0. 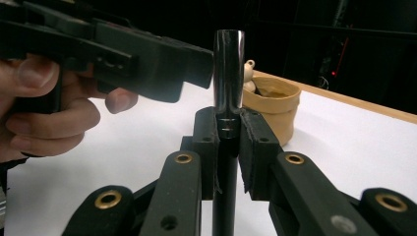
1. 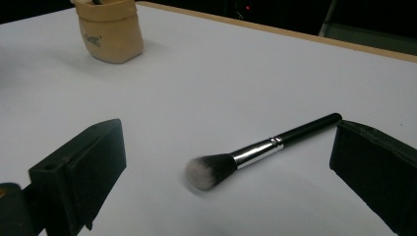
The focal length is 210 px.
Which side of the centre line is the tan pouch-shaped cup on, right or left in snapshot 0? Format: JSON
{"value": "right"}
